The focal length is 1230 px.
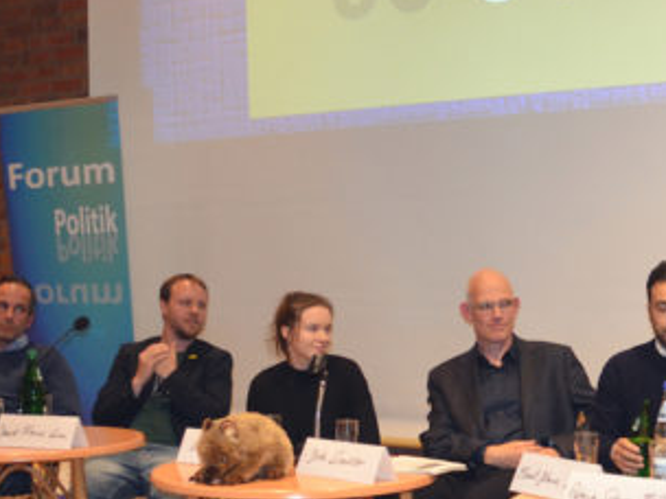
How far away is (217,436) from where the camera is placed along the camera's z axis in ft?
9.84

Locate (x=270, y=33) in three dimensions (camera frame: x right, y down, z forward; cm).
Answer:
(-25, -88, 516)

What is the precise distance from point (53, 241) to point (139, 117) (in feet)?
2.38

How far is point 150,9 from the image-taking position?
5.64 metres

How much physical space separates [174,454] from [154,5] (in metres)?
2.23

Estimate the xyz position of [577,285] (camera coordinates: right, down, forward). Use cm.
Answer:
(87, 13, 432)

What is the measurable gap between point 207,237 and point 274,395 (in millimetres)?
1836

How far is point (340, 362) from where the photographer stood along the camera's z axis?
147 inches

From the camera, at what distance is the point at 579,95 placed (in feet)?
14.1

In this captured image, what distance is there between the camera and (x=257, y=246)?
17.3 ft

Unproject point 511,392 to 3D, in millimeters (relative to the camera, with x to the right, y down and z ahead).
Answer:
(536, 431, 3663)

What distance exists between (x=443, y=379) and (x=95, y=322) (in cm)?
251

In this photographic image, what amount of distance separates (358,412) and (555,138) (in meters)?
1.34

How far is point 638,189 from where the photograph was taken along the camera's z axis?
13.7 feet

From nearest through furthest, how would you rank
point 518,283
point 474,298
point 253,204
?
1. point 474,298
2. point 518,283
3. point 253,204

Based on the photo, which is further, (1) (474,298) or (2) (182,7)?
(2) (182,7)

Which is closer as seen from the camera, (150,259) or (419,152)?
(419,152)

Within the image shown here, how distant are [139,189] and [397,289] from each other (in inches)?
58.5

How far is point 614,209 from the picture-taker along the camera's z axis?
4228 millimetres

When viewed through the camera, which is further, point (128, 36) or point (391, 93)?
point (128, 36)

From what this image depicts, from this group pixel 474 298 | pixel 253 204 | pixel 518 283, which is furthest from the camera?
pixel 253 204

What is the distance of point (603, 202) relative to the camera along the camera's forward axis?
426cm

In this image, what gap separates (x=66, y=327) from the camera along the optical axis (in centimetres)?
585
